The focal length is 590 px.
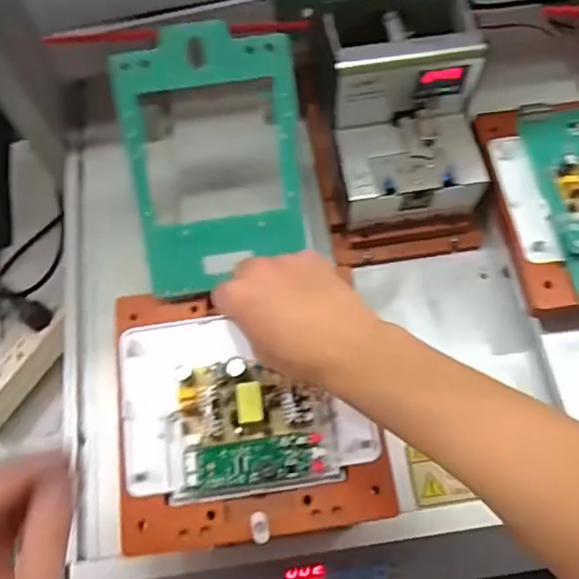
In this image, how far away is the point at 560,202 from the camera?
0.504 m

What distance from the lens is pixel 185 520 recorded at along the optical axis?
41.7 centimetres

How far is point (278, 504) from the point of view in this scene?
1.382 feet

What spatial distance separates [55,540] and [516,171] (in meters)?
0.451

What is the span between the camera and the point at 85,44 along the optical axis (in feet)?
2.098

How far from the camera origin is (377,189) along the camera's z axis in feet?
1.628

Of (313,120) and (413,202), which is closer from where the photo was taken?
(413,202)

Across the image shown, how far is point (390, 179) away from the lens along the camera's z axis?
499 millimetres

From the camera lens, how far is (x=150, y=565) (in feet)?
1.528

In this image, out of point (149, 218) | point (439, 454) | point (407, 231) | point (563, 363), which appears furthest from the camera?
point (407, 231)

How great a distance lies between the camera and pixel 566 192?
499mm

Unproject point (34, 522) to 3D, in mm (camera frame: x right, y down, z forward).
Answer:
(-124, 113, 286)

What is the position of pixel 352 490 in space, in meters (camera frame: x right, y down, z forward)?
(0.046, 0.146, 0.427)

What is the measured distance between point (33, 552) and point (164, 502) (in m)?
0.154

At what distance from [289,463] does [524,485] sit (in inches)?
6.75

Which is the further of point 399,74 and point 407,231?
point 407,231

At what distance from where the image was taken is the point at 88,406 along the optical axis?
51.6 centimetres

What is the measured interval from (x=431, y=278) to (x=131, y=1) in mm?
464

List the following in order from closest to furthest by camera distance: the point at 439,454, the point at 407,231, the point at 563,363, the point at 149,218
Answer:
the point at 439,454, the point at 149,218, the point at 563,363, the point at 407,231

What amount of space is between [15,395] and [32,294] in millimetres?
111

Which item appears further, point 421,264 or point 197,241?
point 421,264

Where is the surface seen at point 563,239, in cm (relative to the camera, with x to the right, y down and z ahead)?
(22.8, -4.1, 48.9)

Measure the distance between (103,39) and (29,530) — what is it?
55.1 cm
